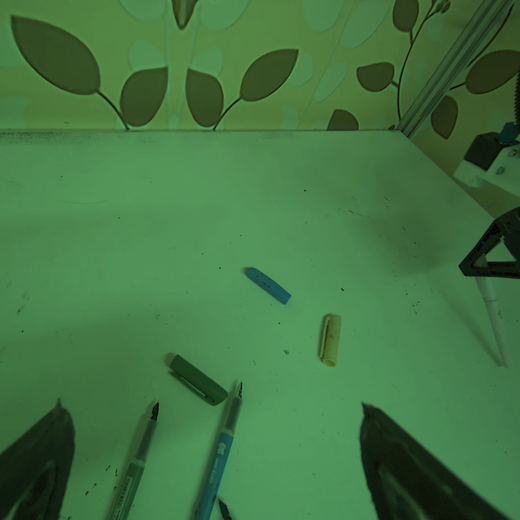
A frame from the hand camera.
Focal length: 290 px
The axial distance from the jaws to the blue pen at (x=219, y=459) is 7.8 centimeters.
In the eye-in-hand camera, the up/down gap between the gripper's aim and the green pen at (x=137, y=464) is 13.9 centimeters down.
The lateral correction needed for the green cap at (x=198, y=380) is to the left.
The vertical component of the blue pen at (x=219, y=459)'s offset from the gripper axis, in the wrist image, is 14.9 centimeters down.
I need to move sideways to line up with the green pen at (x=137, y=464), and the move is 5.9 centimeters to the left.
